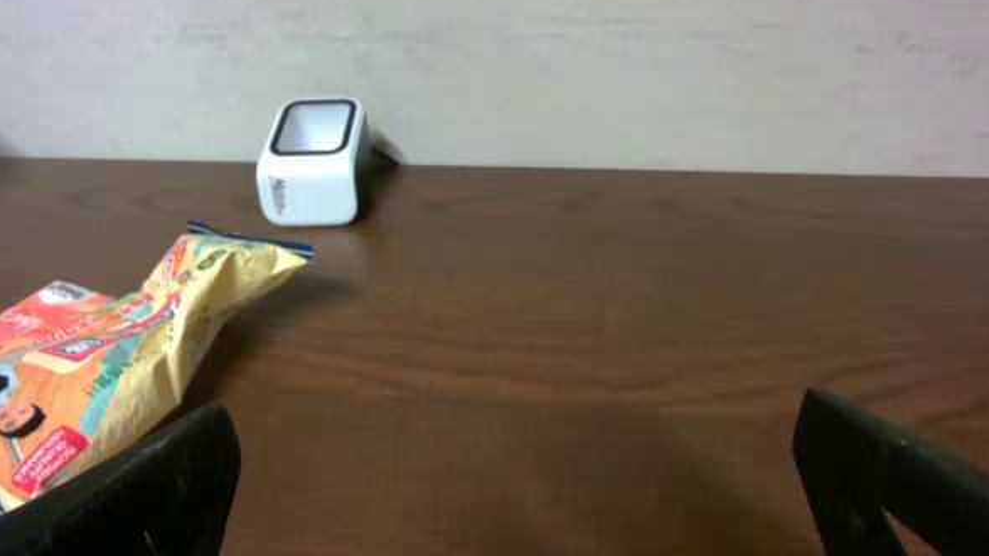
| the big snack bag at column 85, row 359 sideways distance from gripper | 0.216 meters left. |
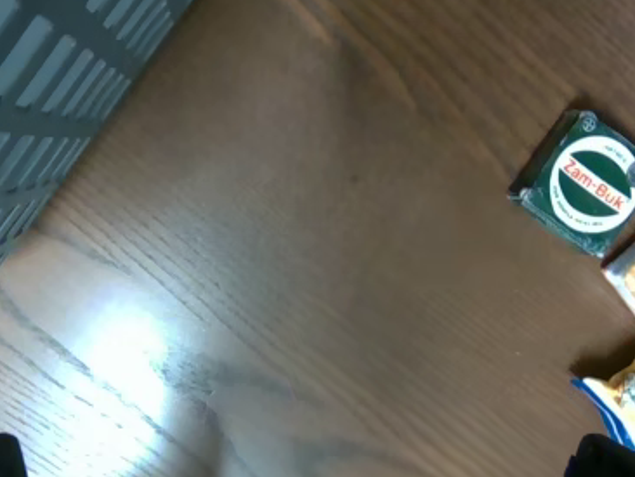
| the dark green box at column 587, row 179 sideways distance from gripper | 0.172 meters right. |
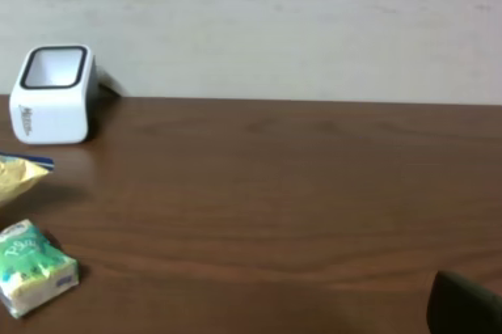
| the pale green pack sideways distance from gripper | 0.119 meters left. |
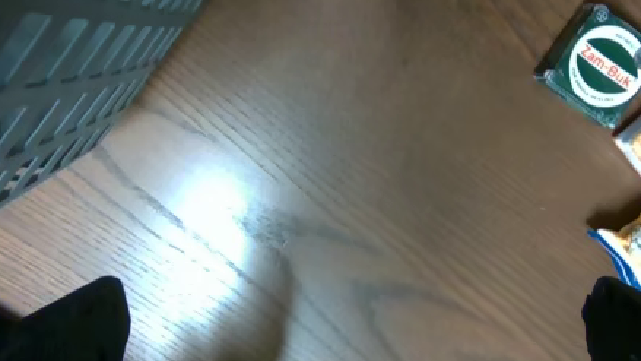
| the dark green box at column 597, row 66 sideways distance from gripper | 0.170 meters right. |
